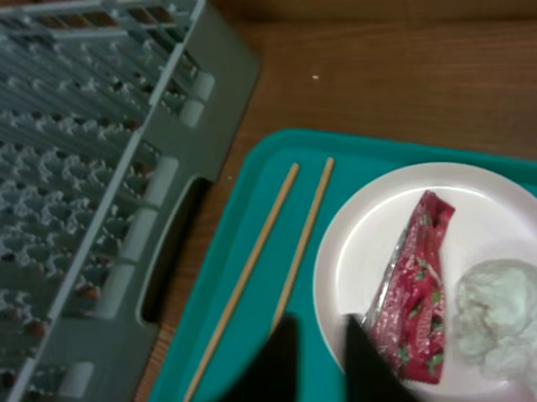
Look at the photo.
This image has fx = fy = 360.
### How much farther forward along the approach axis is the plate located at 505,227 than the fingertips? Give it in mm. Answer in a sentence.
The axial distance from the jaws to the plate located at 505,227 is 165 millimeters.

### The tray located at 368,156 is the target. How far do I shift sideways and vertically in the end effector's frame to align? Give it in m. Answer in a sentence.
To center the tray located at 368,156 on the tool axis, the gripper moves 0.044 meters to the right and 0.032 meters down.

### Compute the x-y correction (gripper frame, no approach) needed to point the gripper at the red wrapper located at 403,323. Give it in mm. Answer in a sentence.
In gripper coordinates, pointing the fingers straight at the red wrapper located at 403,323 calls for a shift of 60 millimeters to the right and 117 millimeters down.

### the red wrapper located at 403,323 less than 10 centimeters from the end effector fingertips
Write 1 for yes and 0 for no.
0

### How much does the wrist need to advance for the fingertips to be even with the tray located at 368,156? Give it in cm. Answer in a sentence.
The axial distance from the jaws to the tray located at 368,156 is 25.0 centimeters.

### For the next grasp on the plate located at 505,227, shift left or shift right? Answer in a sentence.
For alignment with the plate located at 505,227, the direction of travel is right.

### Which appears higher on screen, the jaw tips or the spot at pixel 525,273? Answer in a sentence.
The spot at pixel 525,273 is higher in the shot.

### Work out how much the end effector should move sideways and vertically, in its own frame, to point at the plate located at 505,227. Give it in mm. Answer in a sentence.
The alignment correction needed for the plate located at 505,227 in the end effector's frame is 137 millimeters to the right and 59 millimeters down.

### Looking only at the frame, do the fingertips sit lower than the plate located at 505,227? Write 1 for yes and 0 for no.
1.

